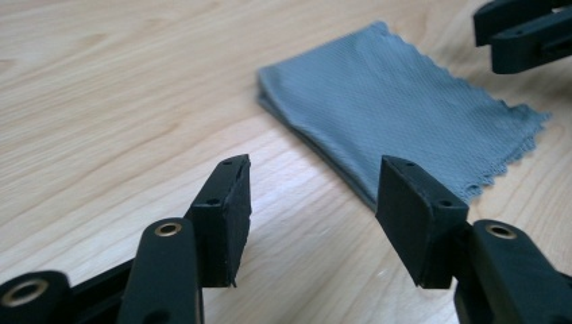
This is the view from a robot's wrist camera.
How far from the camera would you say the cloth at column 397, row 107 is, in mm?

167

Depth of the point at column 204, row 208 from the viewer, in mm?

69

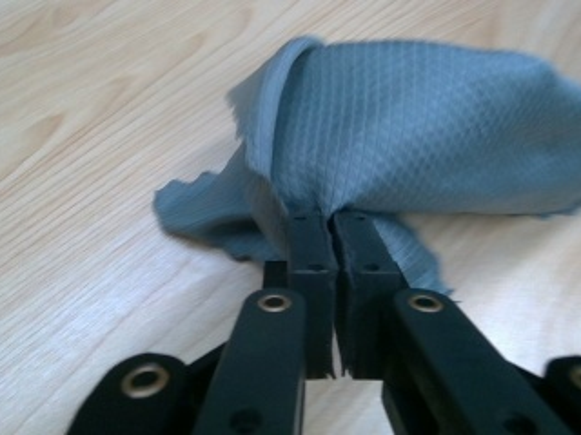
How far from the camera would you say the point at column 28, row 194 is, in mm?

160

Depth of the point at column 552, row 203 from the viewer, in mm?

167

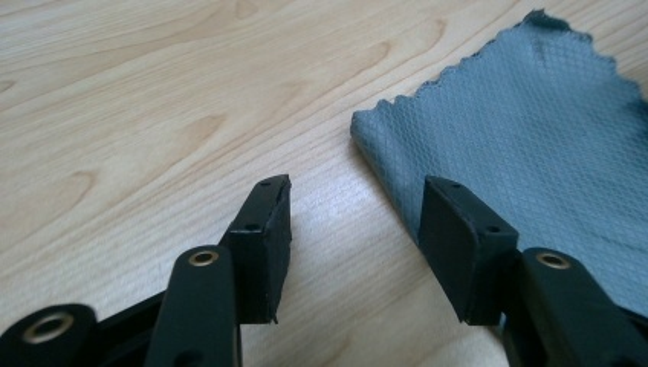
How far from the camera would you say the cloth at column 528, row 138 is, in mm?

127

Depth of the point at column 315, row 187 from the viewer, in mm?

119

